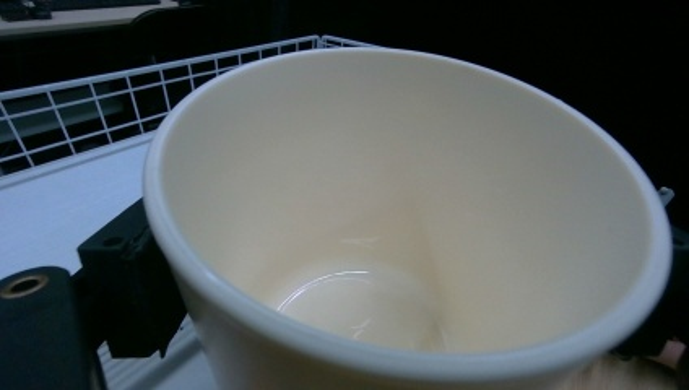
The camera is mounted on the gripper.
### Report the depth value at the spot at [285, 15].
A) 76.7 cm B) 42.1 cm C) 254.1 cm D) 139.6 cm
D)

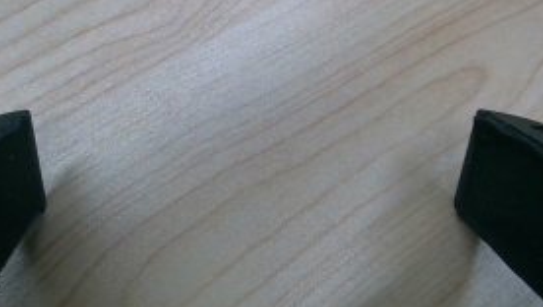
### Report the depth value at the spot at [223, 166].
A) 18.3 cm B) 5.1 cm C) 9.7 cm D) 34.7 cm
C)

